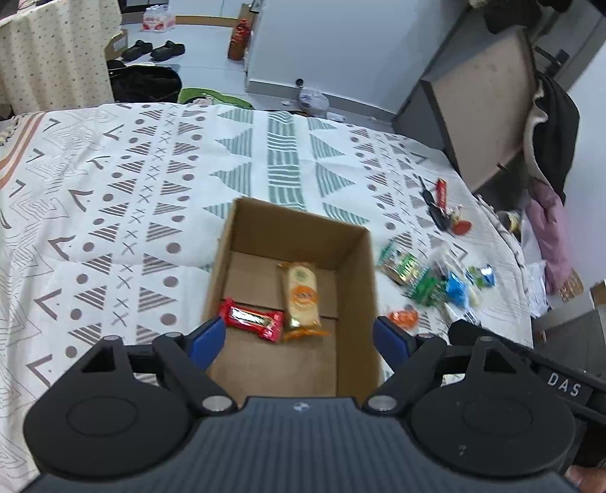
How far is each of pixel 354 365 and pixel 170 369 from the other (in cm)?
24.4

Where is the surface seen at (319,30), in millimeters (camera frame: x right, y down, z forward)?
(101, -1129, 1112)

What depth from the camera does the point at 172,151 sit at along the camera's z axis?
0.431 metres

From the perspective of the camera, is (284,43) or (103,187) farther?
(284,43)

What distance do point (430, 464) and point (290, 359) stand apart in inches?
11.07

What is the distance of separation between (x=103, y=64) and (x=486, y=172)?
1131 millimetres

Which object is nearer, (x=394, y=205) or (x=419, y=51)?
(x=394, y=205)

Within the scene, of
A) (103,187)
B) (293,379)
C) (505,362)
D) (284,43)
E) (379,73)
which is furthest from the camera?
(379,73)

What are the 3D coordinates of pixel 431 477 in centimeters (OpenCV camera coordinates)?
(2.4, 4.1, 3.5)

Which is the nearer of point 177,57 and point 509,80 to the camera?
point 509,80

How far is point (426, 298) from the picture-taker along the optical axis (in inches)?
15.12

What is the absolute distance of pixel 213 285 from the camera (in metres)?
0.232

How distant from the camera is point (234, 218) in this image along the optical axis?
0.975 feet

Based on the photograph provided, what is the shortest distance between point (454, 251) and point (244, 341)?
0.417 metres

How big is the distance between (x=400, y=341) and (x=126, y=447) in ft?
0.340

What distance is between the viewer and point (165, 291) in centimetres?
30.6

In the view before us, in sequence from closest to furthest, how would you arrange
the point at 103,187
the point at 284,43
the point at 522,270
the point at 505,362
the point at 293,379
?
the point at 505,362, the point at 293,379, the point at 103,187, the point at 522,270, the point at 284,43

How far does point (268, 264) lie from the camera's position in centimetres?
36.4

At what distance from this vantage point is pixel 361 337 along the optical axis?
27.6 centimetres

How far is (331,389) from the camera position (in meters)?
0.299

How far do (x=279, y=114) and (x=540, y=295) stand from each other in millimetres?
789

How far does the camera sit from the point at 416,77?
1.344m

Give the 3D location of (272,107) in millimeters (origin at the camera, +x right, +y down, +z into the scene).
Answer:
(-145, -757, 1345)
